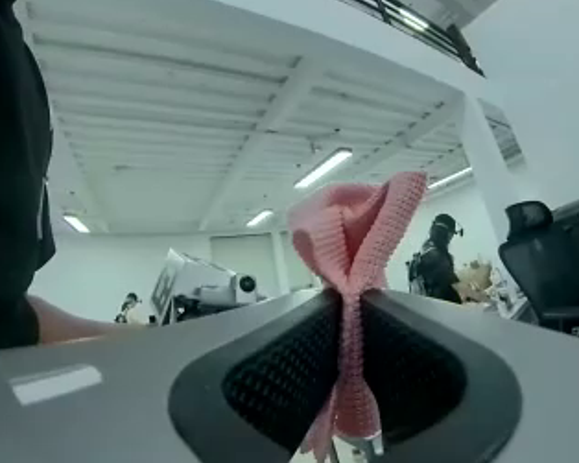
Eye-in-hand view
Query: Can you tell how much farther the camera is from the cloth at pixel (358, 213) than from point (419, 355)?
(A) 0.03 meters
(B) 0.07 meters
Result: A
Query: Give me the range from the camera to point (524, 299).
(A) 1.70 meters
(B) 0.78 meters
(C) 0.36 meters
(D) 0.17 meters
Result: A
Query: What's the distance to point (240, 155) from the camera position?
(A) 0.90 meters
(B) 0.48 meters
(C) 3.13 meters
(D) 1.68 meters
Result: C
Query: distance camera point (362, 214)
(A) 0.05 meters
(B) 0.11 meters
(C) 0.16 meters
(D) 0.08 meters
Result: B
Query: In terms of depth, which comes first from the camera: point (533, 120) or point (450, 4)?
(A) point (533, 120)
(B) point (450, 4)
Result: A
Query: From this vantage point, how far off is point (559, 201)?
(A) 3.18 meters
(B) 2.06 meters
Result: B
